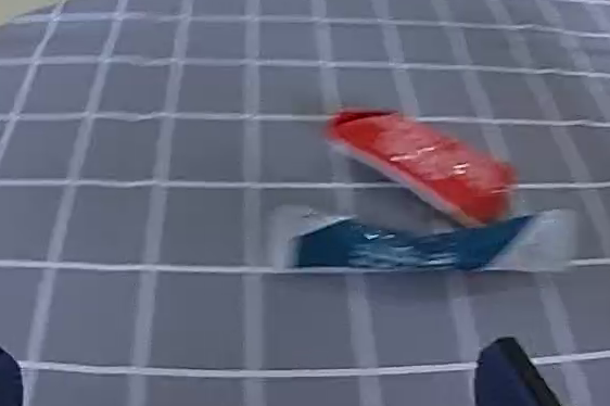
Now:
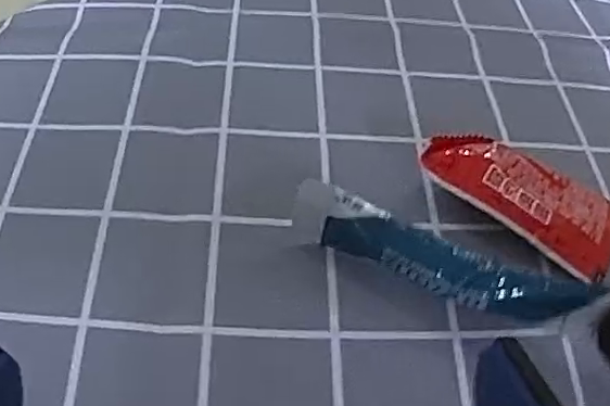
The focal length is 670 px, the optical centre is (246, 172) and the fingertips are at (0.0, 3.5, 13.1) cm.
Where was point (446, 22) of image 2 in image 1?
[372, 20]
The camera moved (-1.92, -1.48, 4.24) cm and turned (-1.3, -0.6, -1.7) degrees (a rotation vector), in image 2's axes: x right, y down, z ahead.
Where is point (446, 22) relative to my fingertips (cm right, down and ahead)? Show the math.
Match in image 1: (372, 20)
Lens distortion: too large to triangulate
Depth: about 27.6 cm
Right of the camera: about 8.7 cm
Down from the camera: about -6.5 cm
From the fingertips = (right, down, depth) - fingertips = (8.7, -6.5, 27.6) - (0.0, 3.5, 13.1) = (8.7, -10.0, 14.5) cm
Between the fingers? no
